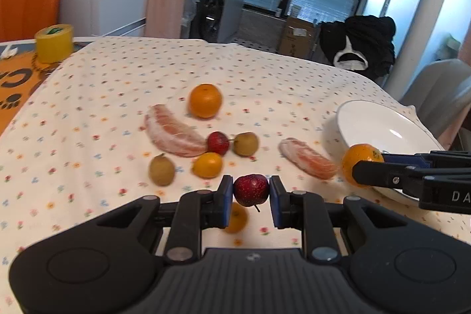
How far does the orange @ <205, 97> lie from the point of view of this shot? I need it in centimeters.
28.8
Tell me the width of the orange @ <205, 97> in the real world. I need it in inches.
1.6
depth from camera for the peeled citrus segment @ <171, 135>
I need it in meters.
0.238
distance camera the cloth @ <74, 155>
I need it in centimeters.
20.0
